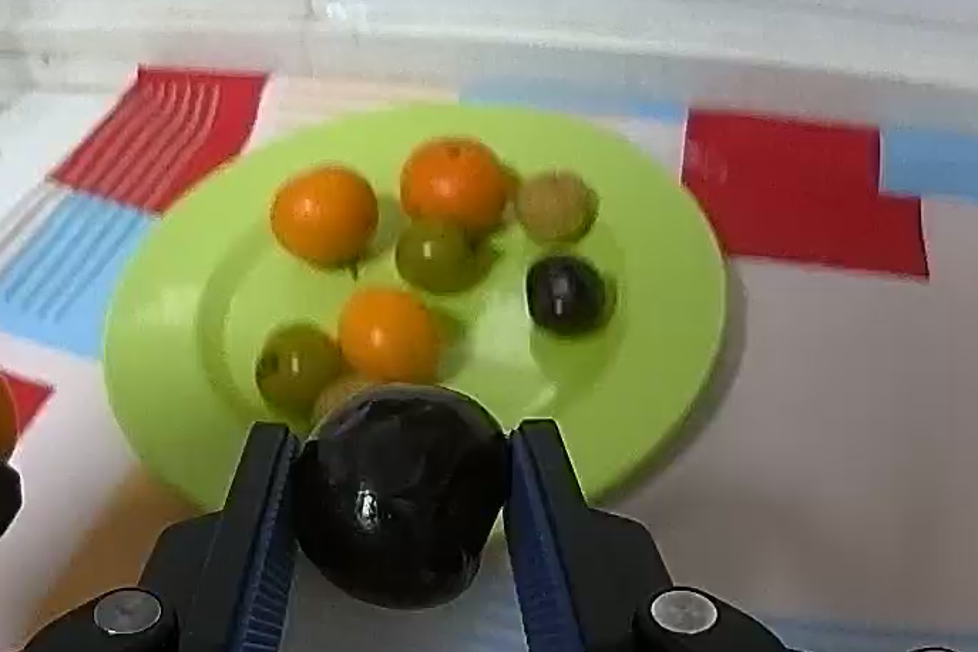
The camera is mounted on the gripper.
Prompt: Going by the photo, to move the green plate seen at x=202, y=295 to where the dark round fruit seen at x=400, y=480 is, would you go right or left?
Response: Right.

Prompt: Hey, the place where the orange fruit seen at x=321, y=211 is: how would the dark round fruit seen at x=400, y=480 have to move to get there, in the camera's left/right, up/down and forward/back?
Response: Left: 1.1 inches; up: 1.3 inches; forward: 8.2 inches.

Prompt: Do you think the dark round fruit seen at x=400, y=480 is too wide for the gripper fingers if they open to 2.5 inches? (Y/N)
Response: N.

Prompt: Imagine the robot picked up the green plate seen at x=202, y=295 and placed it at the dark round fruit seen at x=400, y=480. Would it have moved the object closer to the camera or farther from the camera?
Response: Closer.

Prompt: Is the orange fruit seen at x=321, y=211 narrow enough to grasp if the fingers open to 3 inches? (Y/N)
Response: Y.

